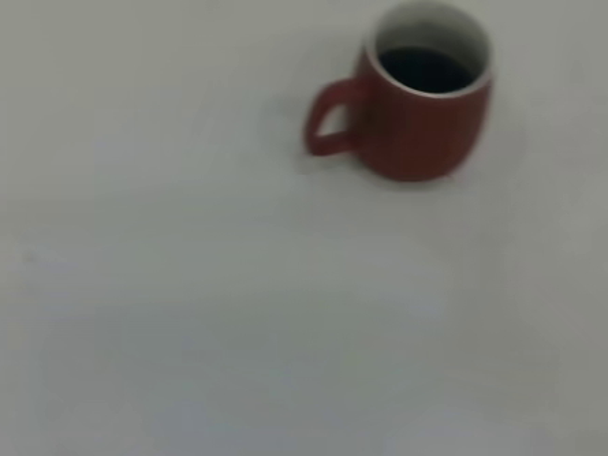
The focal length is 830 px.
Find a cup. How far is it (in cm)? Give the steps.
Pixel: (418, 94)
Edges: (354, 71), (486, 114)
Apparent span = √((486 - 354)² + (114 - 71)²) = 139 px
True span ≈ 8.7 cm
Depth = focal length × true span / apparent span = 830 × 8.7 / 139 = 51.9 cm
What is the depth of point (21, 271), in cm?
54.7
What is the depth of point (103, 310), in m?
0.54
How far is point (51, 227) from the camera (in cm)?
56.0
